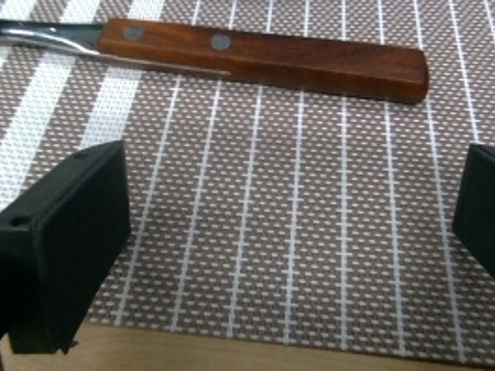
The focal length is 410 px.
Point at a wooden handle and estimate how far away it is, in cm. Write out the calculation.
Pixel: (366, 70)
Endpoints: (100, 38), (428, 77)
Apparent size = √((428 − 100)² + (77 − 38)²) = 330 px
Physical size ≈ 9.8 cm
Distance = focal length × physical size / apparent size = 410 × 9.8 / 330 = 12.2 cm
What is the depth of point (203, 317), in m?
0.093
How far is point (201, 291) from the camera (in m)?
0.096
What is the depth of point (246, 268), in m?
0.098
